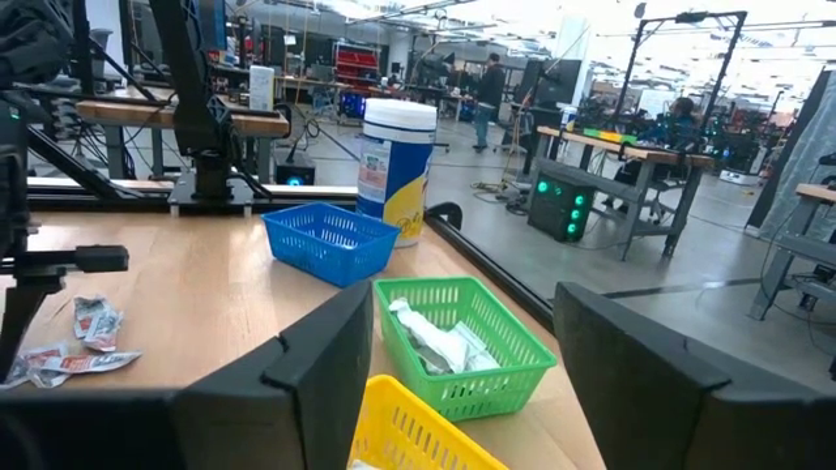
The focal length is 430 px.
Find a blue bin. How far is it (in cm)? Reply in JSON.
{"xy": [327, 252], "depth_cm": 51.7}
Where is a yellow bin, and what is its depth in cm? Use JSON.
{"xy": [408, 438], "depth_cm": 26.9}
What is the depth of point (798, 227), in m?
2.12
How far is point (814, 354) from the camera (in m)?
2.06
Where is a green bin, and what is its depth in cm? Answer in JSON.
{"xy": [468, 396], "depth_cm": 33.6}
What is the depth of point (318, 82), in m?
3.71
